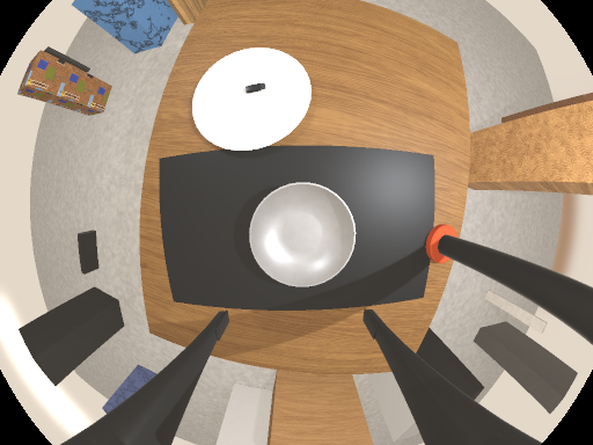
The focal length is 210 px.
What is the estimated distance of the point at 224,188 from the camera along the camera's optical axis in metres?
0.382

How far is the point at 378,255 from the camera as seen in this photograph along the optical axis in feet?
1.316

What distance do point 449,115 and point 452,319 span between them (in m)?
1.999

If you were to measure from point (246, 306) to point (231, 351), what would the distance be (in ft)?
0.513

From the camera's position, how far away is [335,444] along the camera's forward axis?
2.406 ft

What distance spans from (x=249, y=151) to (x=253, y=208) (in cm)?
11.1

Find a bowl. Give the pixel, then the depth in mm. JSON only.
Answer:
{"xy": [302, 234], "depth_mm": 390}

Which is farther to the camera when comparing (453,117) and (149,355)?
(149,355)

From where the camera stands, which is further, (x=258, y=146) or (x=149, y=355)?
(x=149, y=355)

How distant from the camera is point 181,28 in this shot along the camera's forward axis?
108.6 cm

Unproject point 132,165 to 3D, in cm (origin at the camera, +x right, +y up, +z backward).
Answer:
(-133.6, 46.7, -125.9)

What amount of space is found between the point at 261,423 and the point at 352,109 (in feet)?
6.858

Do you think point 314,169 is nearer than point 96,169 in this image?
Yes

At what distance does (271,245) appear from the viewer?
38.6cm

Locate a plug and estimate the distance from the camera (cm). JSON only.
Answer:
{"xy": [255, 87], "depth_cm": 34.3}

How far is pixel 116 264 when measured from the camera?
1.368m

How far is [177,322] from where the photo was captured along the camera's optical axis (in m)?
0.423

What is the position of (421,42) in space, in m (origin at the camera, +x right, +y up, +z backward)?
(0.339, 0.490, -0.330)

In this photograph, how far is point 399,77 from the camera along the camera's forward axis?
35.0 centimetres

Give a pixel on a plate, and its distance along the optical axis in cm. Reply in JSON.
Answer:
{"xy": [255, 110], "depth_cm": 35.9}
